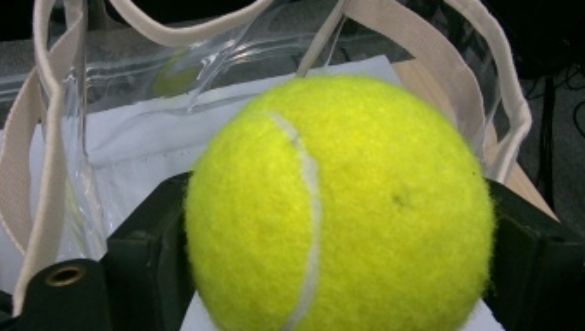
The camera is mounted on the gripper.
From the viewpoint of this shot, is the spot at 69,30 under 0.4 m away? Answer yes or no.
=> Yes
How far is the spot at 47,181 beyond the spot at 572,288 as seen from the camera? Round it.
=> 0.05 m
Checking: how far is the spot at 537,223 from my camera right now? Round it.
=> 0.07 m
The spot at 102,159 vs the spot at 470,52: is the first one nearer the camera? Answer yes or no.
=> No
